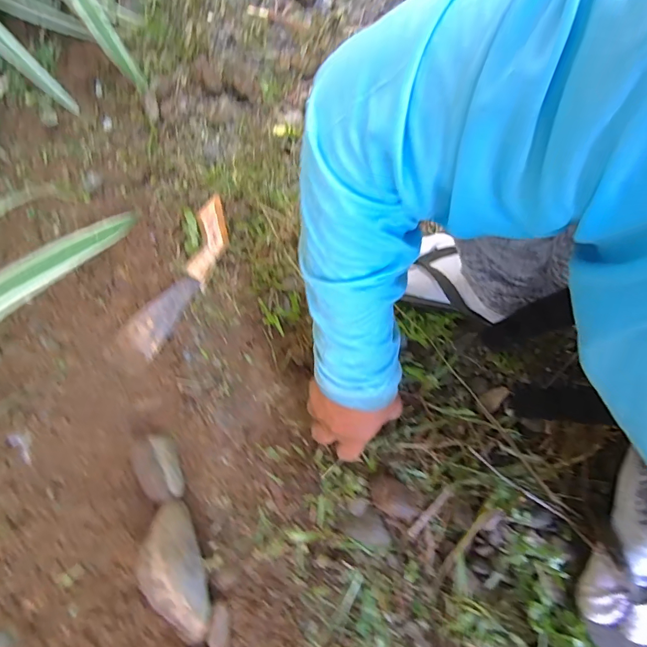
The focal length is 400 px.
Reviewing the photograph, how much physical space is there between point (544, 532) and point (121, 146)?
32.21 inches

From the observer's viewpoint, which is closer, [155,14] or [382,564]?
[382,564]

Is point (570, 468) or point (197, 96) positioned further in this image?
point (197, 96)

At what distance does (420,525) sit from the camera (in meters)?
0.483

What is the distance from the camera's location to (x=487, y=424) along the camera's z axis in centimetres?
51.3

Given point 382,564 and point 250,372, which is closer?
point 382,564

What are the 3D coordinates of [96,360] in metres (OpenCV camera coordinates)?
(-0.311, 0.049, 0.537)

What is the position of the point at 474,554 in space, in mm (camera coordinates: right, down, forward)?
(172, 264, 478)

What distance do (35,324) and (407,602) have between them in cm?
57.6

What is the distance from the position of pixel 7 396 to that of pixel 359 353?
17.99 inches

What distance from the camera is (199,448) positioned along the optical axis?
0.505 meters

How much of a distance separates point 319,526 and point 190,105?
67.6cm

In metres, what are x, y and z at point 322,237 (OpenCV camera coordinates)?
(-0.001, -0.061, 0.281)

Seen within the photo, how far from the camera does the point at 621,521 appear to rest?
45.6 cm

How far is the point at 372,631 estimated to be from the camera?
17.52 inches

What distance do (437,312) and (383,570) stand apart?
313 millimetres

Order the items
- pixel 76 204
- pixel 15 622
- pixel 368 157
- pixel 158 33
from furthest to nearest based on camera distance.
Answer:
pixel 158 33 > pixel 76 204 > pixel 15 622 > pixel 368 157

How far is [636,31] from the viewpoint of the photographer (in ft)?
0.374

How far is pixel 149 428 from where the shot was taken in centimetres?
53.2

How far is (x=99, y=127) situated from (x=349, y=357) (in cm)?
62.6

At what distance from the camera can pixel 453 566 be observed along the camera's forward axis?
469 millimetres

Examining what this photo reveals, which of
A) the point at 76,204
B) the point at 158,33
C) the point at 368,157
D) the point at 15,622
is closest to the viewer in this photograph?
the point at 368,157

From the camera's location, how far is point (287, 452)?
0.500m
